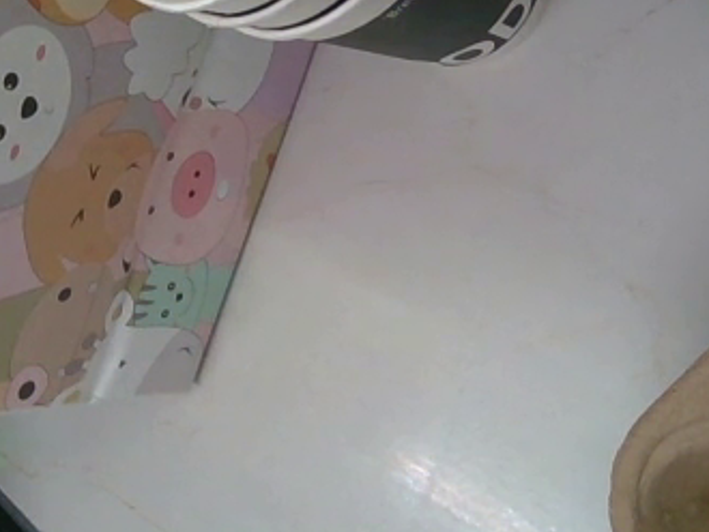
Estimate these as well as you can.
[request] How far off is the spot at pixel (344,314) from whoever took this picture?
[reply] 35.0 centimeters
[request] Has the spot at pixel (338,114) got more than 60 centimeters of space between it and the camera? True or false?
[reply] False
[request] The spot at pixel (452,322) — depth?
[reply] 32.1 centimeters
[request] distance camera the spot at pixel (145,222)
[reply] 32.4 centimeters
[request] depth of the spot at pixel (568,430)
[reply] 29.6 centimeters
